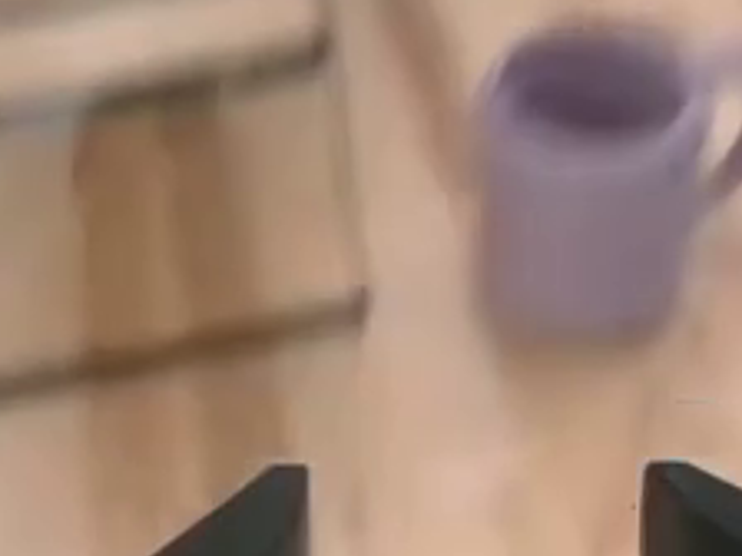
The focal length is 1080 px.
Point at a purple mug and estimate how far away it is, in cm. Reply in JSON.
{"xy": [587, 163], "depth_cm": 37.8}
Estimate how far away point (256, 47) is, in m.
0.358
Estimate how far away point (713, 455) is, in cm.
41.6
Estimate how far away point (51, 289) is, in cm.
49.9
